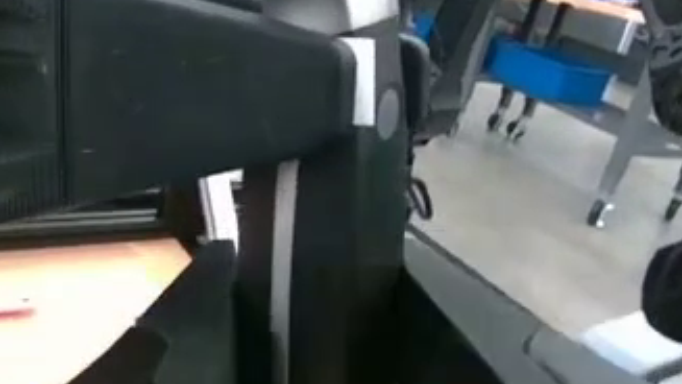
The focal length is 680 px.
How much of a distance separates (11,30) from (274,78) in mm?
29

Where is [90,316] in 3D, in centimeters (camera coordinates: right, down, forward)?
(-17.5, 8.7, 46.0)

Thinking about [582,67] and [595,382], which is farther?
[582,67]

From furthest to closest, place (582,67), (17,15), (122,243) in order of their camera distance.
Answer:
(582,67) > (122,243) > (17,15)

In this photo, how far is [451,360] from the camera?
76 millimetres

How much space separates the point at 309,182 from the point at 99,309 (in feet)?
1.412

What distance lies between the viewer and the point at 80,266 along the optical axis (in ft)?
1.675

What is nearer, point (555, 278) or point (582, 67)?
point (555, 278)

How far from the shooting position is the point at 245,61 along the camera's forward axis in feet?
0.247

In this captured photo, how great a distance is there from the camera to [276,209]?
8.5cm

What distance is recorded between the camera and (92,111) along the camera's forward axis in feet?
0.234

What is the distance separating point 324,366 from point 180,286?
2.1cm

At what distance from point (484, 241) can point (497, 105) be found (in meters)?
2.008

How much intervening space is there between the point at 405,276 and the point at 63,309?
42.5 cm

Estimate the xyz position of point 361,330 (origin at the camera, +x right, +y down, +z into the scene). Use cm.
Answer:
(0.2, 1.7, 8.7)

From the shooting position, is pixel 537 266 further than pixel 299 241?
Yes

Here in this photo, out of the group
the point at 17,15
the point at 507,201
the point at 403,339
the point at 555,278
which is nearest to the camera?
the point at 17,15

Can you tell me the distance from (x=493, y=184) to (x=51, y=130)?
3.334m

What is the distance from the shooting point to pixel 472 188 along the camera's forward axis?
322.1cm

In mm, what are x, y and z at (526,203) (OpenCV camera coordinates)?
(831, 47, 3228)

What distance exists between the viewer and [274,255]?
0.281ft

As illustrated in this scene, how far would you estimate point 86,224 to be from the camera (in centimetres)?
54.1

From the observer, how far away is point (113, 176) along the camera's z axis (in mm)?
74
